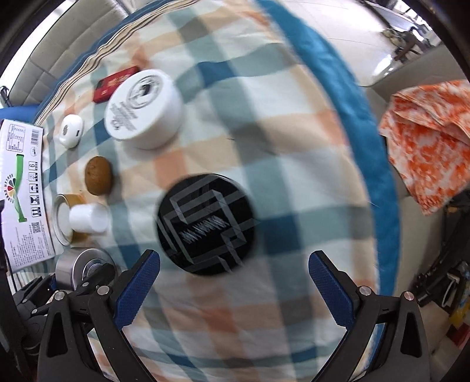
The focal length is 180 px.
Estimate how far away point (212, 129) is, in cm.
15.4
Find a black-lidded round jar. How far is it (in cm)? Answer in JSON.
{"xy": [205, 224], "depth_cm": 16.6}
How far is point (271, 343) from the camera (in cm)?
15.9
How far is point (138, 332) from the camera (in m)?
0.18
